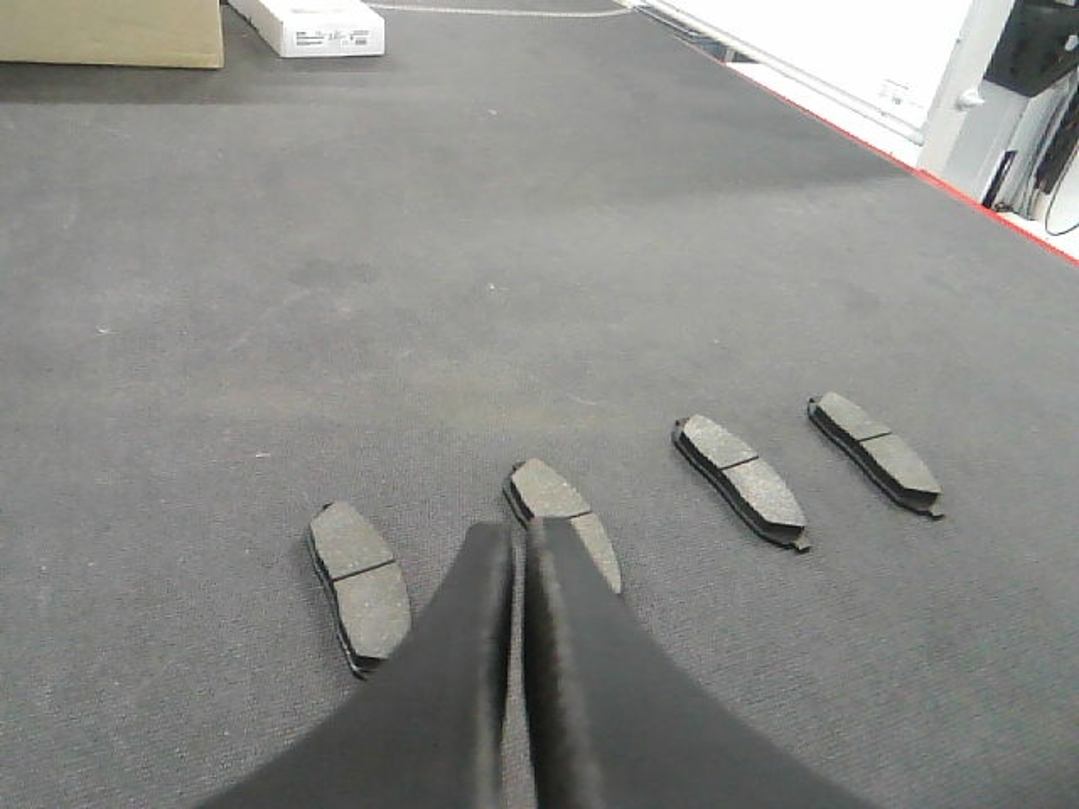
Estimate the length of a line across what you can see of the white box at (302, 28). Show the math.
Actual span ≈ 17.0 cm
Endpoints: (255, 28), (383, 28)
Span in pixels = 383 - 255 = 128 px
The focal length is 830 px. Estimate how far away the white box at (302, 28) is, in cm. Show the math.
Distance = focal length · actual span / span in pixels = 830 · 17.0 / 128 = 110.2 cm
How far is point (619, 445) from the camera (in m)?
0.523
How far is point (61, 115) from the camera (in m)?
0.824
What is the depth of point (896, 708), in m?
0.397
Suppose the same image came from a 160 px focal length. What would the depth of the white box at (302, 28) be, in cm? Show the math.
Distance = focal length · actual span / span in pixels = 160 · 17.0 / 128 = 21.2 cm
